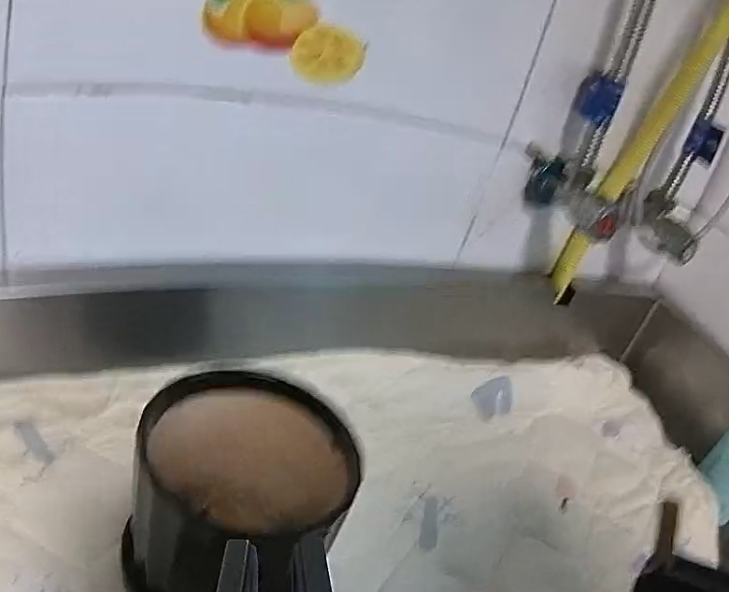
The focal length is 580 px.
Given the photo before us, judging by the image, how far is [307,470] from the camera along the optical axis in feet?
0.882

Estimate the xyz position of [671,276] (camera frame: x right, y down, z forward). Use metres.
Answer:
(0.368, -0.038, 0.624)

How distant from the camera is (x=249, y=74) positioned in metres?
0.305

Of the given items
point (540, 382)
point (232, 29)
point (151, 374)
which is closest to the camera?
point (232, 29)

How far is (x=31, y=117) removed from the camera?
25.7 cm

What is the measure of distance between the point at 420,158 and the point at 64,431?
301mm

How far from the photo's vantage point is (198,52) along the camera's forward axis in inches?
11.19

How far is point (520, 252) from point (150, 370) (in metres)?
0.323

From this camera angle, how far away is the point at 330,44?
0.315m

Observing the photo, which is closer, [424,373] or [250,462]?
[250,462]

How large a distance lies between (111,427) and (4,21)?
0.261m

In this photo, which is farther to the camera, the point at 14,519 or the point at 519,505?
the point at 519,505

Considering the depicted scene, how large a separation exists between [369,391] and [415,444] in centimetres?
5.6

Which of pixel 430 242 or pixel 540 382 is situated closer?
pixel 430 242

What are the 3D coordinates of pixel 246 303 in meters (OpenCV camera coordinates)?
(-0.075, 0.004, 0.362)

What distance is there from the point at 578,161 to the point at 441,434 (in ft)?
0.795

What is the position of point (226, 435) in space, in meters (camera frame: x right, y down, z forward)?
(-0.068, 0.069, 0.275)

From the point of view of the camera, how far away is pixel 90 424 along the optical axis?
0.338 meters

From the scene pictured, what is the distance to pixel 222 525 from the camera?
20.5 centimetres

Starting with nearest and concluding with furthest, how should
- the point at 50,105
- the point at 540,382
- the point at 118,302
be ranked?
the point at 50,105, the point at 118,302, the point at 540,382

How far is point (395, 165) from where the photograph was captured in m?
0.388

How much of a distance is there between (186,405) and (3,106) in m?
0.187

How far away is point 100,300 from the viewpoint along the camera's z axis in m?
0.309
